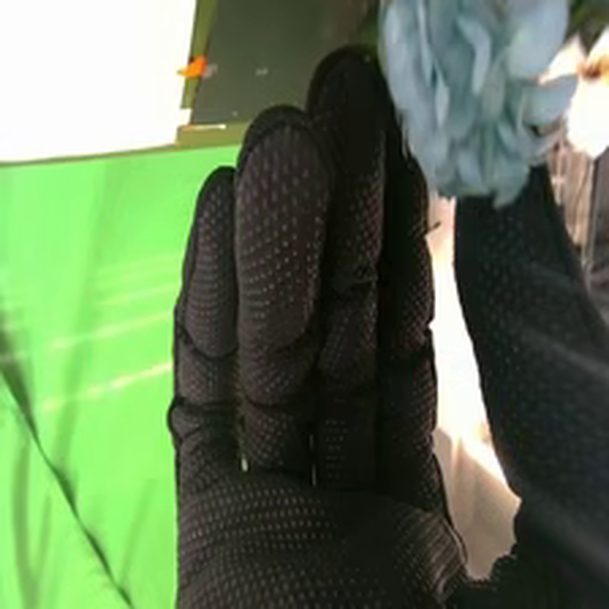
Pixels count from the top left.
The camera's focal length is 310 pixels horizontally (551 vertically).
<question>Report the depth value at point column 104, row 371.</question>
<answer>105.1 cm.</answer>
<question>How far into the scene is point column 69, row 523, counting from the camera?</question>
<answer>Point column 69, row 523 sits about 103.5 cm away.</answer>
<question>What's the depth of point column 82, row 227 in this frame?</question>
<answer>100.3 cm from the camera.</answer>
<question>Compute the depth of point column 23, row 270 in camera coordinates.</question>
<answer>Roughly 96.1 cm from the viewpoint.</answer>
<question>At what distance from the camera does point column 66, row 330 appear?</question>
<answer>101.4 cm, roughly.</answer>
